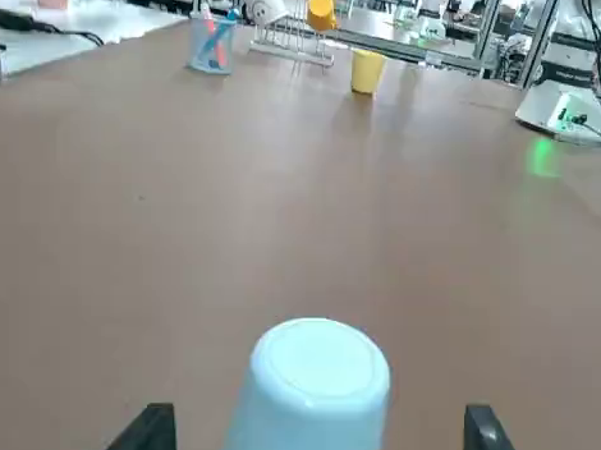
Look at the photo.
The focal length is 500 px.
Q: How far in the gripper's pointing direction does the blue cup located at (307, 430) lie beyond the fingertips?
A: 2.5 centimetres
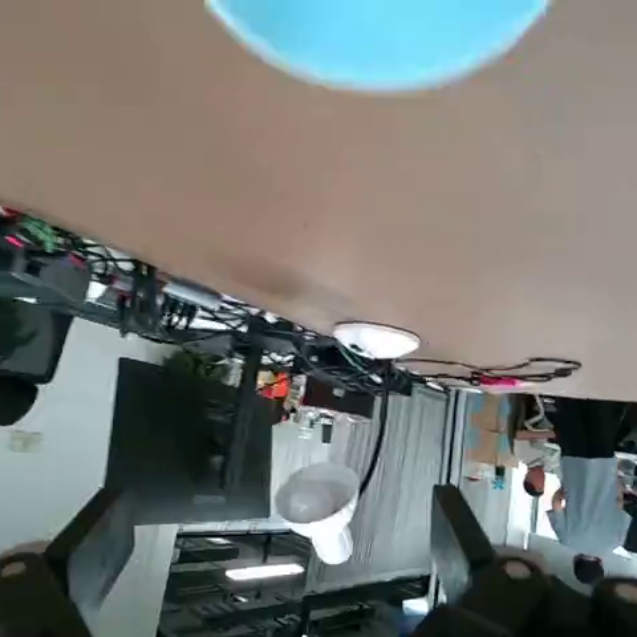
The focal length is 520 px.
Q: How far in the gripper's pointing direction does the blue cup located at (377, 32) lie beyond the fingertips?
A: 8.8 centimetres
